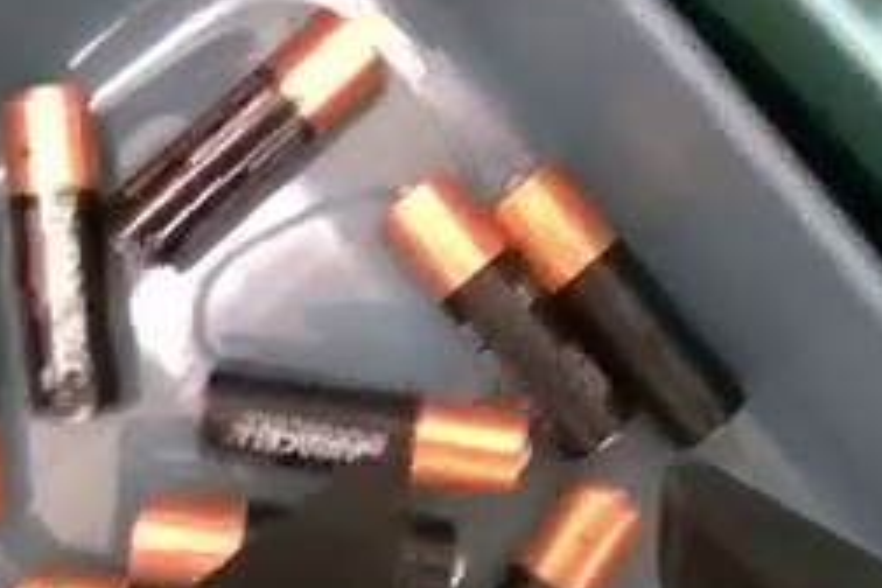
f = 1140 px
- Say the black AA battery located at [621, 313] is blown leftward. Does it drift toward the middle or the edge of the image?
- The middle.
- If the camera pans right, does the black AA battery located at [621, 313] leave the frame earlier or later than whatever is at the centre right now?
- Later.
